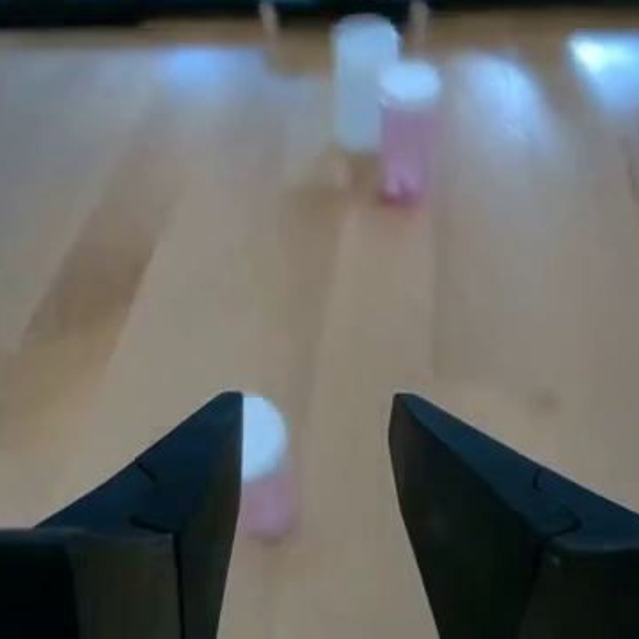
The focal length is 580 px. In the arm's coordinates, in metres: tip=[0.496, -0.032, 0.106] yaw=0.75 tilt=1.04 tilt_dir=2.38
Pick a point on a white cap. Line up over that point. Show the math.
White cap: pixel (261, 457)
Going straight down, the gripper lands at: (329, 585)
Offset right in the image ≈ -0.016 m
Offset up in the image ≈ 0.018 m
Image right, in the arm's axes = (cos(yaw), sin(yaw)) = (cos(0.75), sin(0.75)) = (0.732, 0.682)
Image up, in the arm's axes = (-sin(yaw), cos(yaw)) = (-0.682, 0.732)
Move = offset right * image right + offset up * image up = -0.016 * (0.732, 0.682) + 0.018 * (-0.682, 0.732) = (-0.024, 0.002) m
Goal = tip + move = (0.496, -0.032) + (-0.024, 0.002) = (0.472, -0.030) m
Distance to move = sqrt((-0.024)^2 + 0.002^2) = 0.024 m
Already lined up (within 0.02 m)? 0.024 >= 0.02, so no
